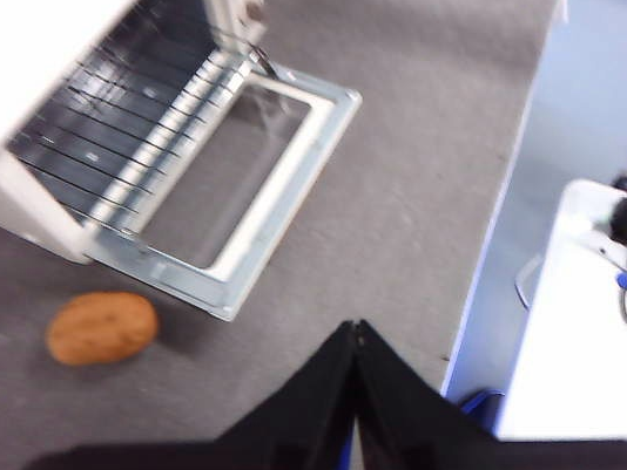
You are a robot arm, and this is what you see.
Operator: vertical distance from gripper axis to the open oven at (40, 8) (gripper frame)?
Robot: Move 8.8 centimeters up.
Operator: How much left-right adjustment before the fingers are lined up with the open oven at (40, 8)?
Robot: 25.1 centimeters to the left to line up with the open oven at (40, 8).
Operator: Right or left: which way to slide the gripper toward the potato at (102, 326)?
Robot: The answer is left.
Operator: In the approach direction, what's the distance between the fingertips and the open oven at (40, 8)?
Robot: Approx. 35.6 centimeters.
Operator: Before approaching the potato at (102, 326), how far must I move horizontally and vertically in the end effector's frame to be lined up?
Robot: To line the gripper up with the potato at (102, 326) in its own frame, it should move 22.4 centimeters to the left and 17.5 centimeters down.
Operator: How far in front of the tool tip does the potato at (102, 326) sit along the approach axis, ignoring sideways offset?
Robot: 31.0 centimeters.
